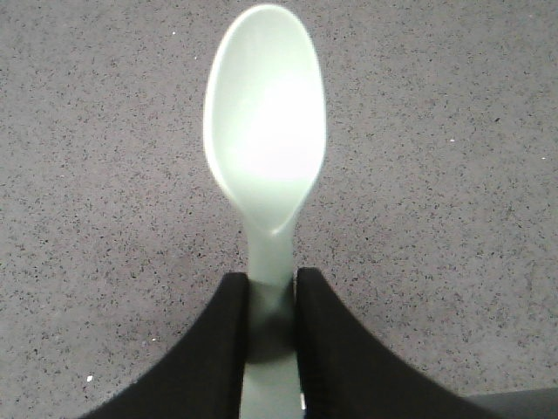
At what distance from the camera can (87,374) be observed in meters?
0.337

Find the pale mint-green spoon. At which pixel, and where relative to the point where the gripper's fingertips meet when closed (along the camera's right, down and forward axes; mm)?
[266, 131], offset (-1, -46, -5)

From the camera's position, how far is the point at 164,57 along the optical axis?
44.2 centimetres

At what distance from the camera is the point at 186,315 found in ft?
1.167

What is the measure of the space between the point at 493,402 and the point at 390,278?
12.1cm

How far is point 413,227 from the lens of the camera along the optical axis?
1.279 feet

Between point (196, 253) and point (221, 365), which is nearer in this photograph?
point (221, 365)

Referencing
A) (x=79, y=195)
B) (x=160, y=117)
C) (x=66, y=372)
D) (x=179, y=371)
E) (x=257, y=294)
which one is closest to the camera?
(x=179, y=371)

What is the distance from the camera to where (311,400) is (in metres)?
0.095

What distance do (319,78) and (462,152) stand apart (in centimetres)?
34.1

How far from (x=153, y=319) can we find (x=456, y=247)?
0.268 meters

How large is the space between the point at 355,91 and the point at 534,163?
18.4 centimetres

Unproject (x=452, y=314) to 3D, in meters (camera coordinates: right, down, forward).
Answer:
(0.153, 0.104, 0.365)

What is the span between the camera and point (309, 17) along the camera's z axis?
1.533ft

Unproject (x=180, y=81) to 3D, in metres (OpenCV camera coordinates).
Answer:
(-0.089, -0.109, 0.433)

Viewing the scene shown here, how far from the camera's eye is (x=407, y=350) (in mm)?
354

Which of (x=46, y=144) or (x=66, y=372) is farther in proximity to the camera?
(x=46, y=144)

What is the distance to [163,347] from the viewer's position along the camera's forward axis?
347 millimetres
